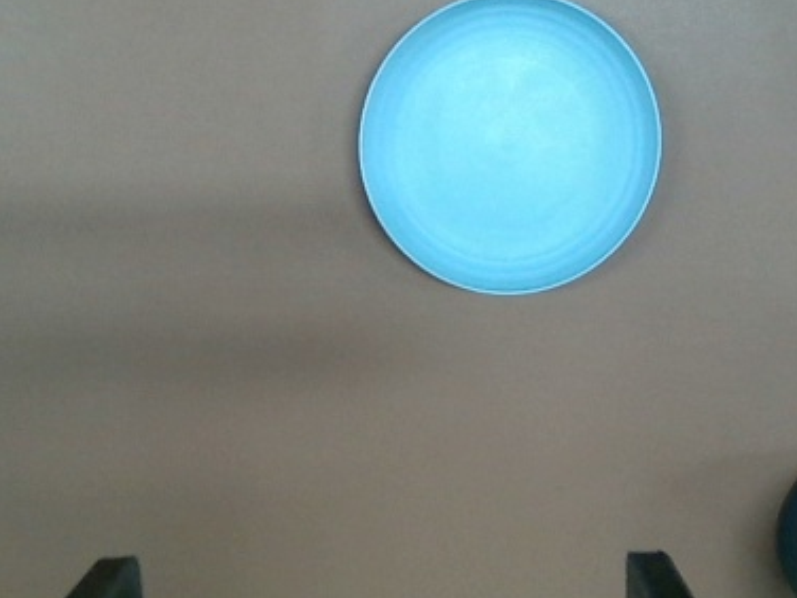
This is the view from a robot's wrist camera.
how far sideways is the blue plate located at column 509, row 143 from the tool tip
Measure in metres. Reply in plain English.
Centering the tool tip on the blue plate calls for a sideways translation of 0.061 m right.
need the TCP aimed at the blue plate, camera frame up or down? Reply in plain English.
Per the wrist feed, pointing the jaws at the blue plate needs a move up.
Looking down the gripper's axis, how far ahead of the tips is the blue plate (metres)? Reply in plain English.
The forward distance from the fingertips along the gripper's pointing direction to the blue plate is 0.408 m.
